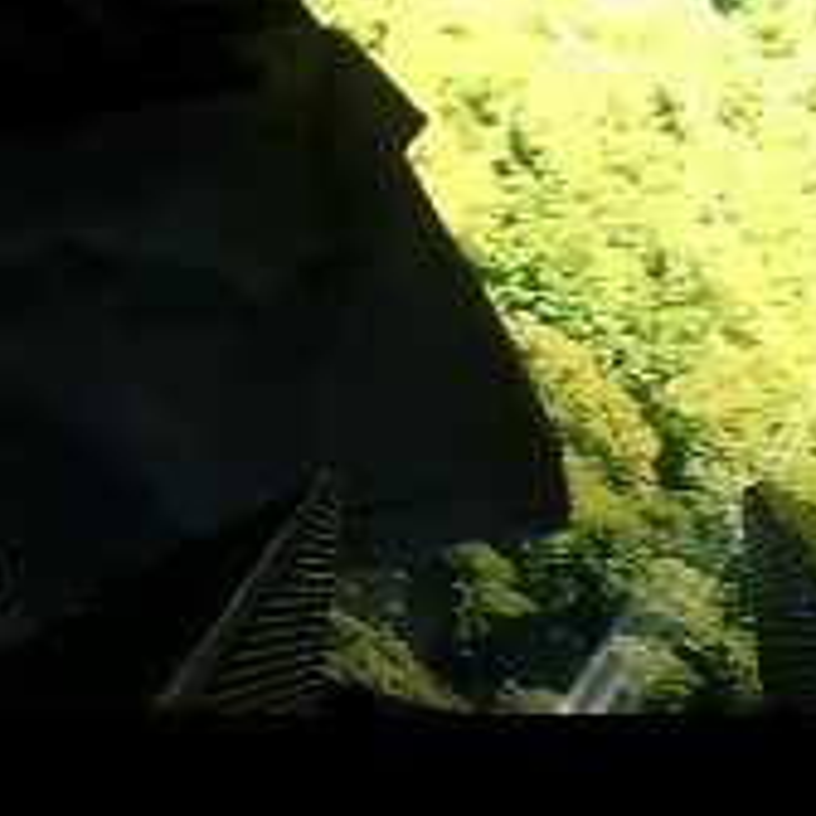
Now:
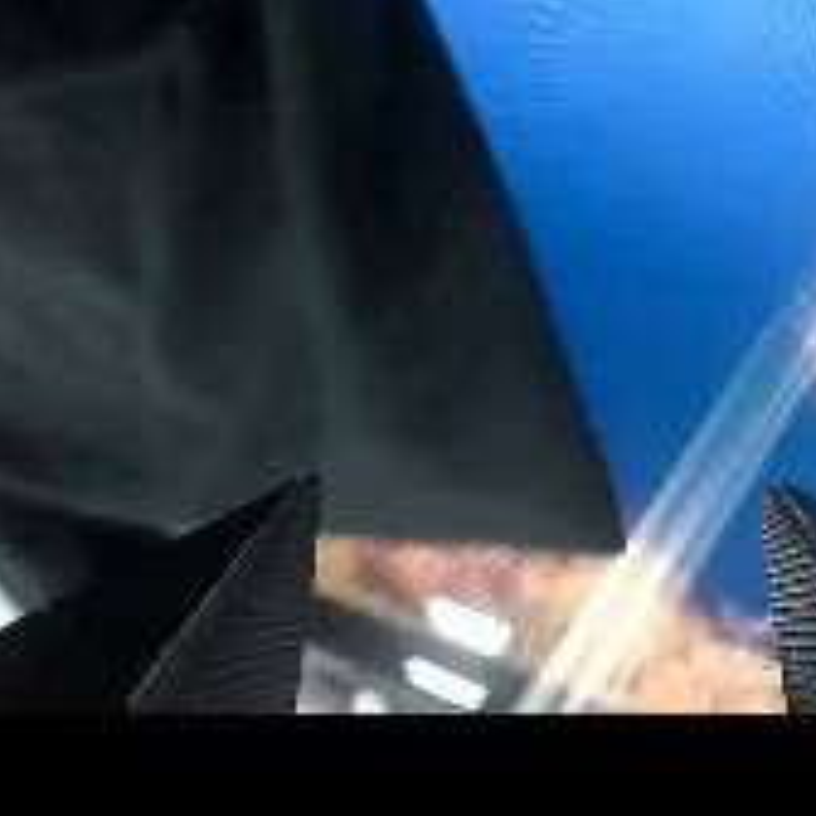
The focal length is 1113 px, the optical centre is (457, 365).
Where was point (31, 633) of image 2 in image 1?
on the gripper
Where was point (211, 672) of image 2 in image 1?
on the gripper
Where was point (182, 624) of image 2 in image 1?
on the gripper
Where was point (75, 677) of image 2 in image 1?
on the gripper
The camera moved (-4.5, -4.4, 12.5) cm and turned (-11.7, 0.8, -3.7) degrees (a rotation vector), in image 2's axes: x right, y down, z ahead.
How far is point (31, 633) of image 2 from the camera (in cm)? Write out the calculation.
In image 1: it moves with the camera, so can't triangulate
Depth: about 11.8 cm
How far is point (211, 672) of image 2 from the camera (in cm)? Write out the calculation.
In image 1: it moves with the camera, so can't triangulate
Depth: about 13.9 cm
